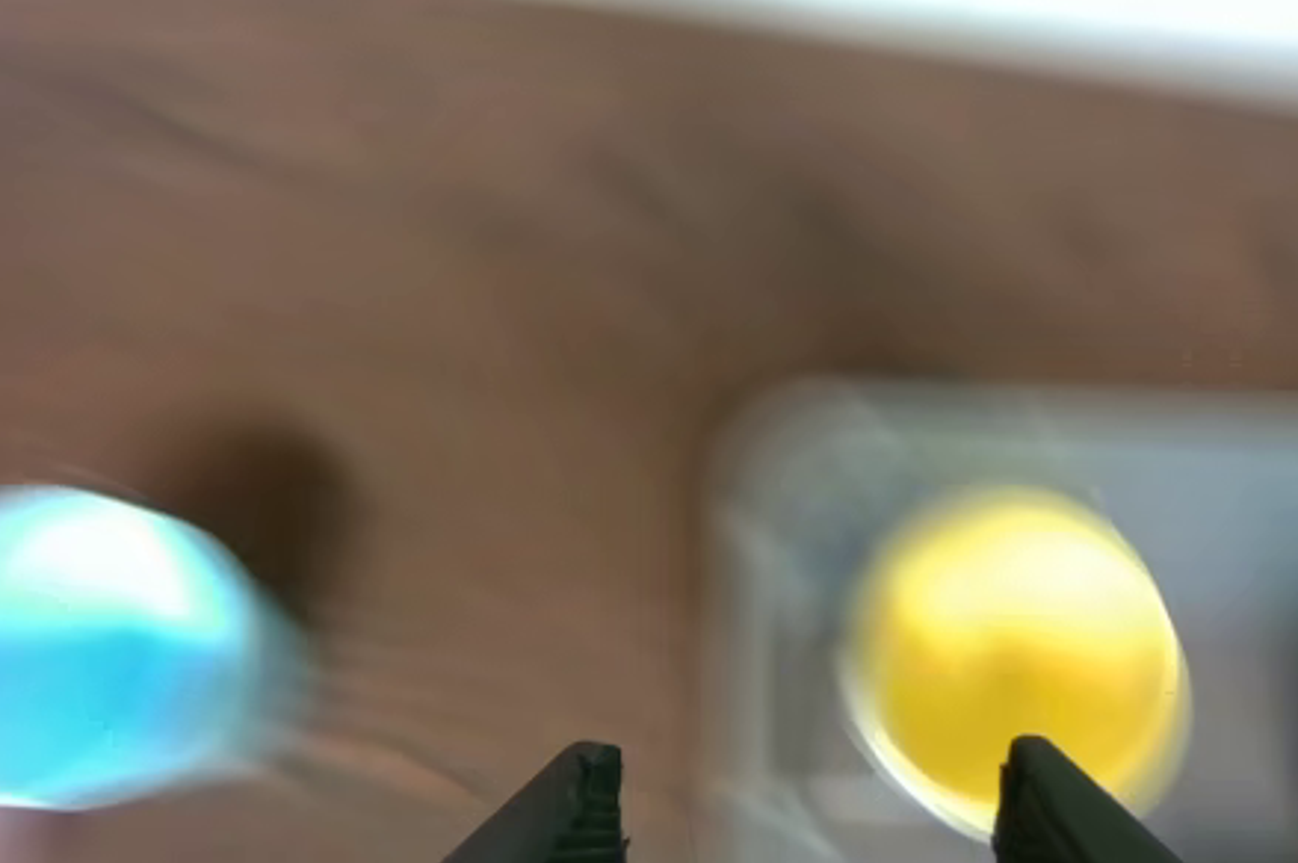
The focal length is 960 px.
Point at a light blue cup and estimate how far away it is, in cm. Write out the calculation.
Location: (87, 657)
Endpoints: (85, 492), (85, 808)
Size in pixels = 808 - 492 = 316 px
Real size ≈ 8.1 cm
Depth = focal length * real size / size in pixels = 960 * 8.1 / 316 = 24.6 cm
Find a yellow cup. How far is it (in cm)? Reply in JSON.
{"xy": [1012, 639], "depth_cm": 22.2}
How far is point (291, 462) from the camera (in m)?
0.342
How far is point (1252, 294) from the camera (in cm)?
40.5
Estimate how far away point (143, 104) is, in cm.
38.6
